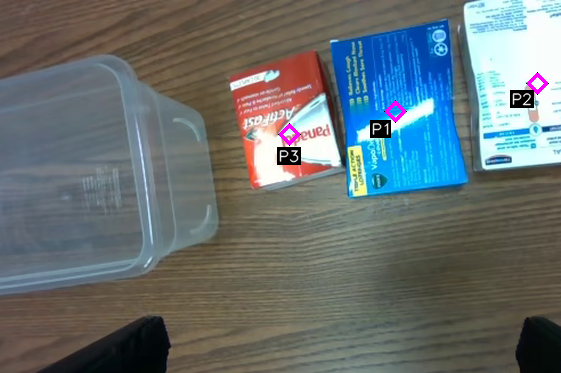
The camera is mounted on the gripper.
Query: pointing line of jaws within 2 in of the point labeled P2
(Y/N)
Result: N
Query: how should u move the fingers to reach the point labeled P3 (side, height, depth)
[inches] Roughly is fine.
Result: 1 in to the left, 0 in up, 8 in forward
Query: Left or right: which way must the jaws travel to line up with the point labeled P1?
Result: right
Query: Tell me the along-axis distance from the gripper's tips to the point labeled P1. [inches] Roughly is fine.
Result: 7 in
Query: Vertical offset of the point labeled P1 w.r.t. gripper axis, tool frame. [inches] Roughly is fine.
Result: 1 in up
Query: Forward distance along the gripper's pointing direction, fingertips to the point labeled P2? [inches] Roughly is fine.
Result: 7 in
